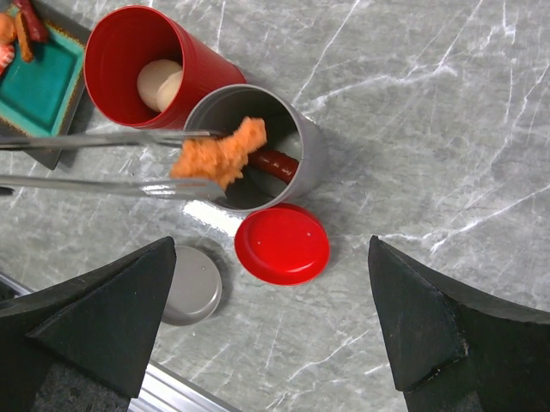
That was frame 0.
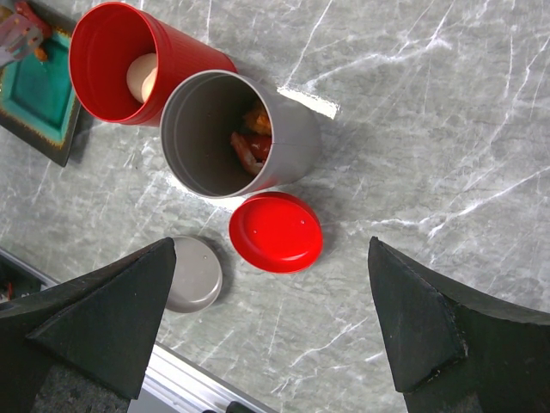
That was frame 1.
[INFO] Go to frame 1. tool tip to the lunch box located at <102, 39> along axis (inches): 10.1
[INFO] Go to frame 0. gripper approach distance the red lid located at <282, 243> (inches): 5.8
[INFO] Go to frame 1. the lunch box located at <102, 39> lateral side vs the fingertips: left
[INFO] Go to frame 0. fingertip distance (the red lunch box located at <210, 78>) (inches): 9.2
